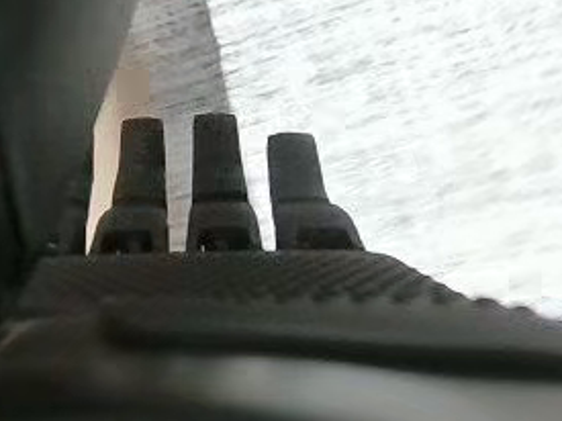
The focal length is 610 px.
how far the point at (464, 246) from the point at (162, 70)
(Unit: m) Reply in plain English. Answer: The distance separating the point at (464, 246) and the point at (162, 70) is roughly 0.296 meters.
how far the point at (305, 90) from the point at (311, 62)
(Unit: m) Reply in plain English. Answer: The distance separating the point at (305, 90) and the point at (311, 62) is roughly 0.025 meters.
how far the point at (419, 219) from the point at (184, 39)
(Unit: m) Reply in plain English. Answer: The distance separating the point at (419, 219) and the point at (184, 39) is roughly 0.252 meters.
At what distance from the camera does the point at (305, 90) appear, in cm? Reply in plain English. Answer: The point at (305, 90) has a depth from the camera of 53.7 centimeters.
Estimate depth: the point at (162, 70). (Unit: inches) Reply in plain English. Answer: The camera sees the point at (162, 70) at a depth of 20.8 inches.
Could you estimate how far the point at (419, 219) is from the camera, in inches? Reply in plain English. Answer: From the lens, the point at (419, 219) is about 22.7 inches away.
